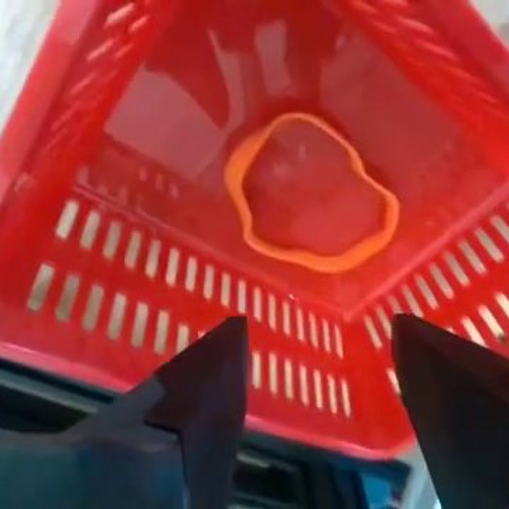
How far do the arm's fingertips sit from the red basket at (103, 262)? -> 69 mm.
